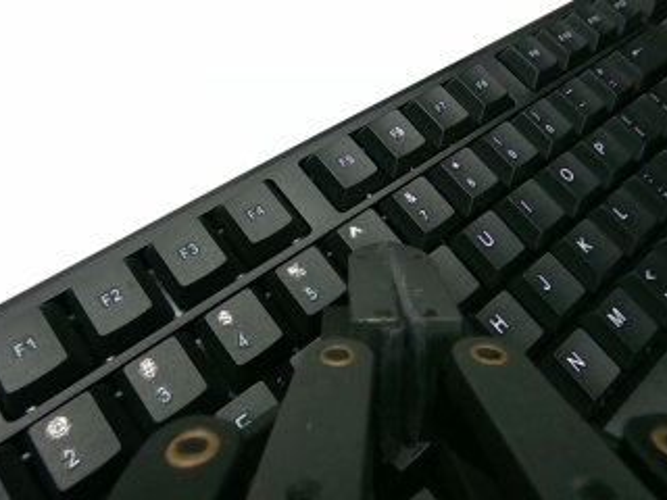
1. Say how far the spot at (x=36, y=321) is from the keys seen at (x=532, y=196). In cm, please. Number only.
12.7
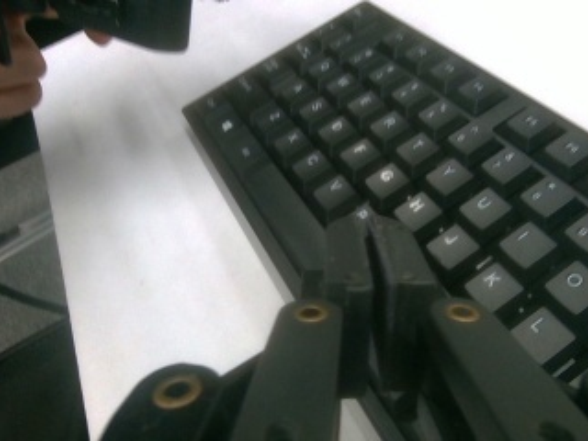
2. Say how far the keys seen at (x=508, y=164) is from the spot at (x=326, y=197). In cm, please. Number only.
7.0
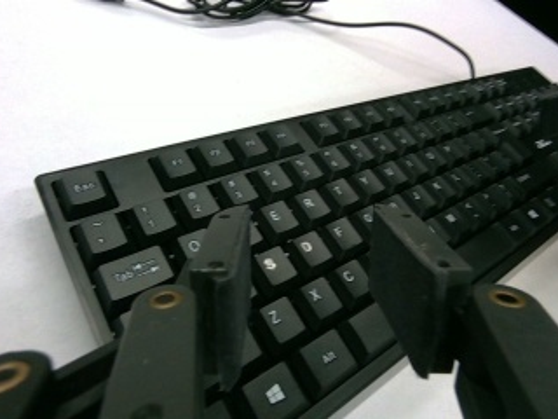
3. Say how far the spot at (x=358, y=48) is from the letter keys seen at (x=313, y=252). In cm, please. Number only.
23.6
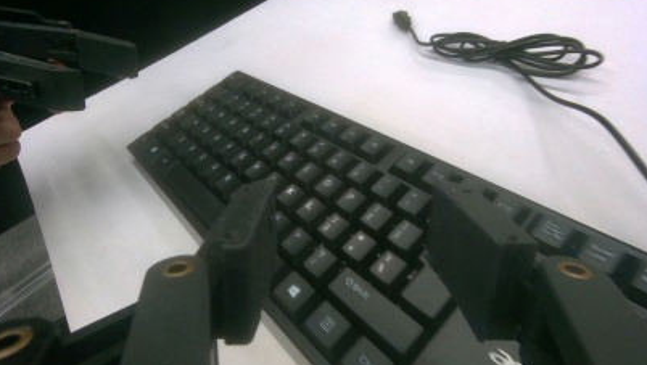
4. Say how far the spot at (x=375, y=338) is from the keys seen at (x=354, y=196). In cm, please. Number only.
7.6
